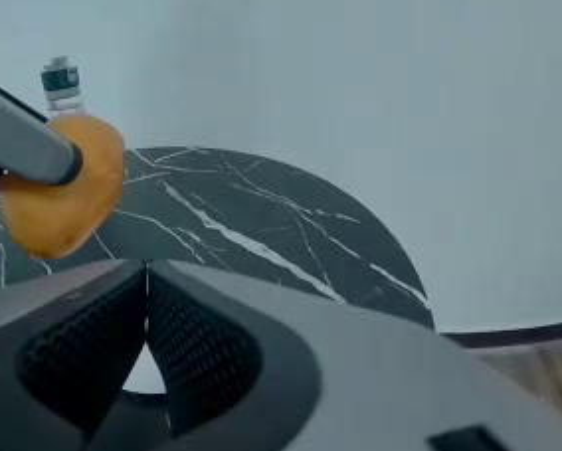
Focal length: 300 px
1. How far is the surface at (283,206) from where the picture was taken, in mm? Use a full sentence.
Seen from the camera, the surface at (283,206) lies at a depth of 476 millimeters.
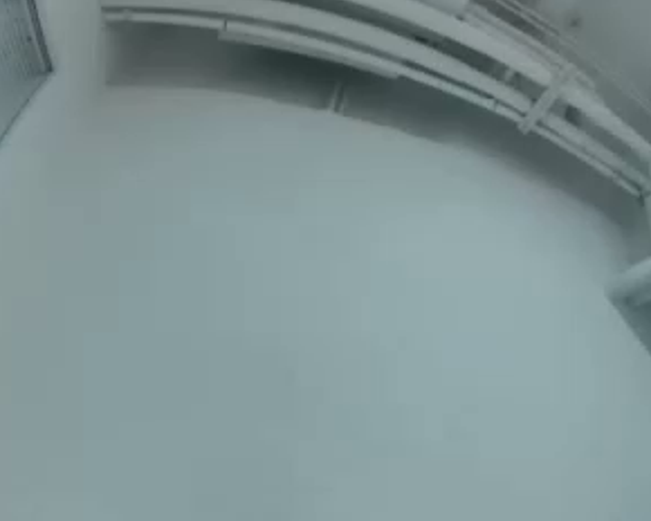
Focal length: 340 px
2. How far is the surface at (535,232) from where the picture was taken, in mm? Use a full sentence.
Seen from the camera, the surface at (535,232) lies at a depth of 1587 millimeters.
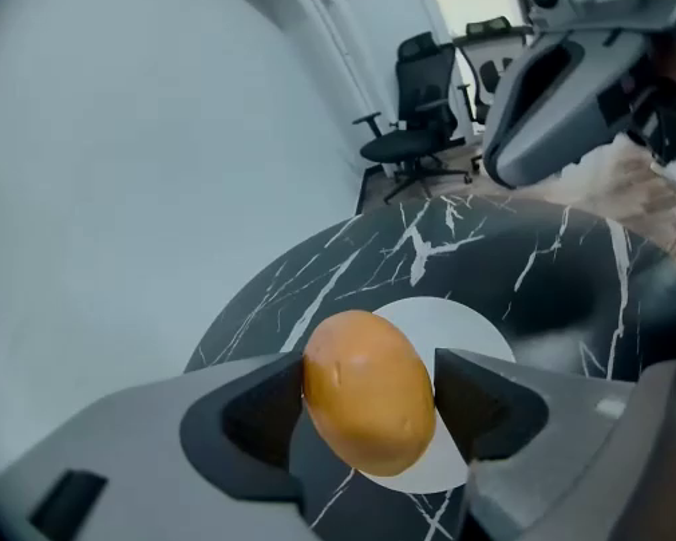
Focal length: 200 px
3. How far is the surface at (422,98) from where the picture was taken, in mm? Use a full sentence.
Seen from the camera, the surface at (422,98) lies at a depth of 993 millimeters.
